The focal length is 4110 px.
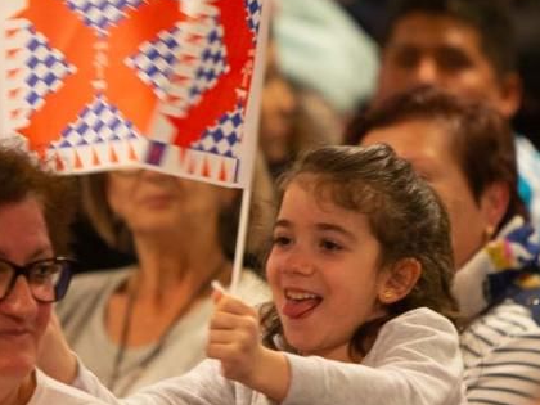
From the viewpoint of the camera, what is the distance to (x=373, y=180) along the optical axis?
5.92m

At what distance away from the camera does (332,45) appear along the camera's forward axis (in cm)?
1111

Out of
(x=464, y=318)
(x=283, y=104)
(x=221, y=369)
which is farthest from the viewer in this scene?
(x=283, y=104)

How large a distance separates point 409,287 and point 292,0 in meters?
5.17

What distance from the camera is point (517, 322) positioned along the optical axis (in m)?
6.84

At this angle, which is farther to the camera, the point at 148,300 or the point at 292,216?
the point at 148,300

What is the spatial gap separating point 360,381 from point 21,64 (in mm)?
1276

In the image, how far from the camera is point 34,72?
6.45 meters

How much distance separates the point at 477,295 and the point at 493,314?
0.04 meters

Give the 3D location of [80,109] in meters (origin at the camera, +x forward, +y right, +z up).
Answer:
(6.43, -0.30, 0.14)

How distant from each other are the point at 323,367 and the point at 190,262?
2624 mm

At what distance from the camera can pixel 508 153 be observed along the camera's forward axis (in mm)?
7423

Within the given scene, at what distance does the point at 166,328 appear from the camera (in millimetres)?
7803

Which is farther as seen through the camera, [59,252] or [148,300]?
[148,300]

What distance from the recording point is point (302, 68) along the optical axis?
35.9 feet

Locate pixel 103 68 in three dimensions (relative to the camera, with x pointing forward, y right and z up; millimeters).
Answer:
(6400, -259, 208)

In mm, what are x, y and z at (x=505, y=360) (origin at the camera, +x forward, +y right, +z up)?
(6702, 385, -258)

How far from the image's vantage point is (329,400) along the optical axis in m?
5.34

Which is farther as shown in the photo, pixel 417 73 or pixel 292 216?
pixel 417 73

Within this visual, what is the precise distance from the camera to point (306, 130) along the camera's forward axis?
961 centimetres

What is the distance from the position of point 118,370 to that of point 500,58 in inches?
90.8

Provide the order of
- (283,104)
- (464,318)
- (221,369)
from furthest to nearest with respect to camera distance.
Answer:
(283,104)
(464,318)
(221,369)

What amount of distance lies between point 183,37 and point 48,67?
0.24 m
